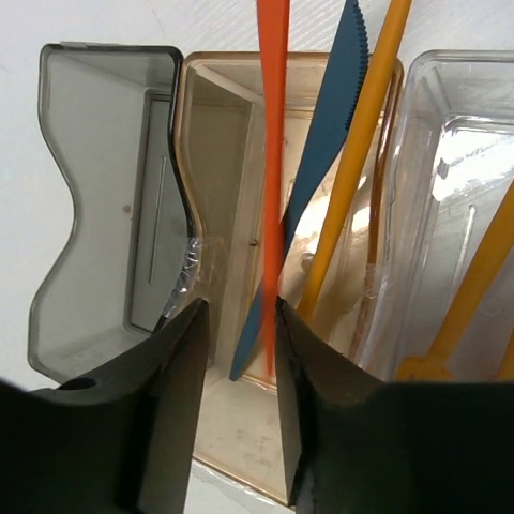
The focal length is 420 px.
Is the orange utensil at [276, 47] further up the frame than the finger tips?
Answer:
Yes
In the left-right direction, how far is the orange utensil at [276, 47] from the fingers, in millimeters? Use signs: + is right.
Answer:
11
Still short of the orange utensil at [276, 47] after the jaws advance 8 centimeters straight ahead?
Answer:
No
